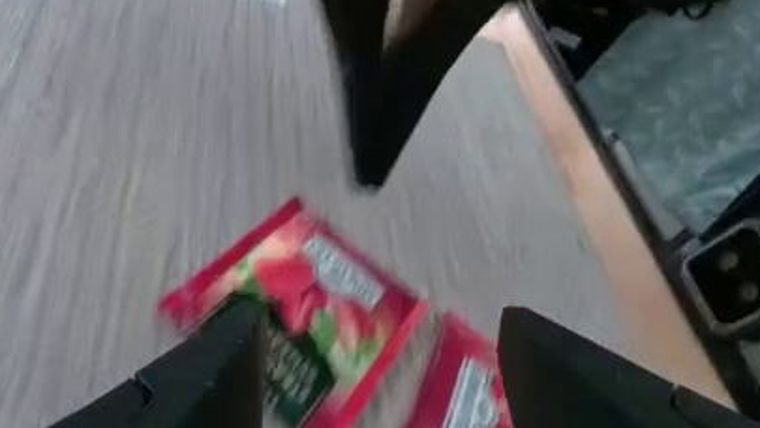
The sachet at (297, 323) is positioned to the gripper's left.
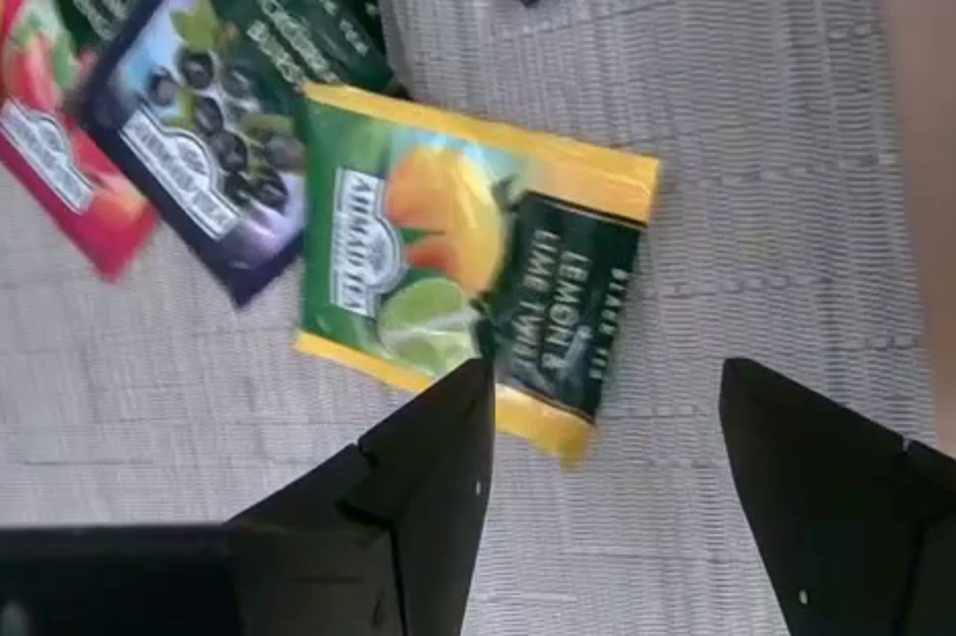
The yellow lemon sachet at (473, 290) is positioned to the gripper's left.
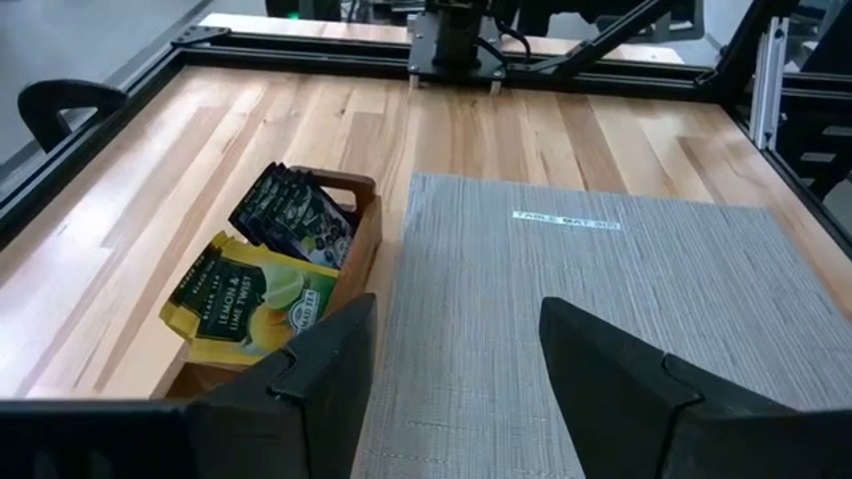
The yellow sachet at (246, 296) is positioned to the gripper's left.
